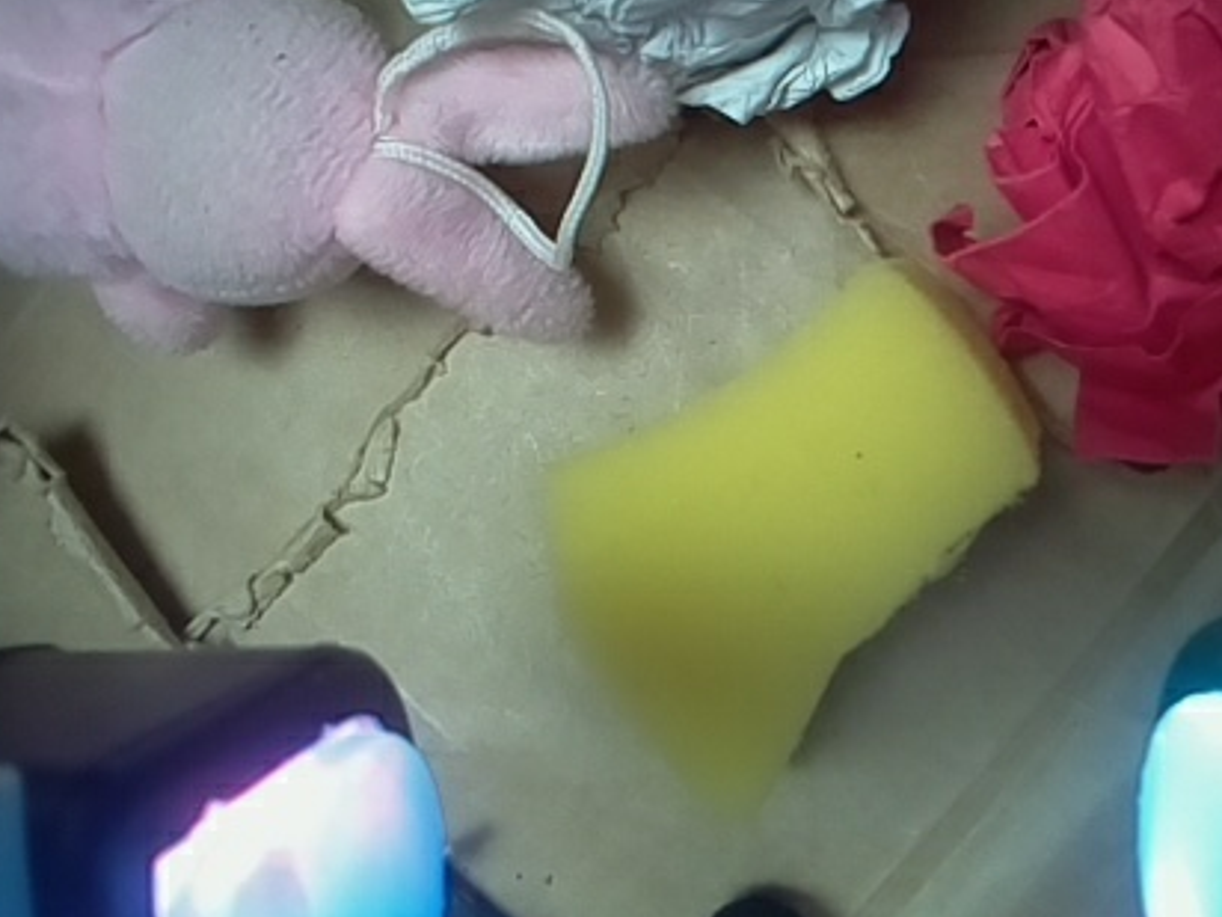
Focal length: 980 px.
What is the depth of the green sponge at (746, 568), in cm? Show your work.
Real size ≈ 5.3 cm
Edge pixels: (606, 678), (1006, 366)
Size in pixels = sqrt((1006 - 606)^2 + (678 - 366)^2) = 507 px
Depth = focal length * real size / size in pixels = 980 * 5.3 / 507 = 10.2 cm
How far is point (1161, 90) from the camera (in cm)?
8.9
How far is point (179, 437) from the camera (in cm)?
14.0
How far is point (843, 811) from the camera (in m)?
0.13
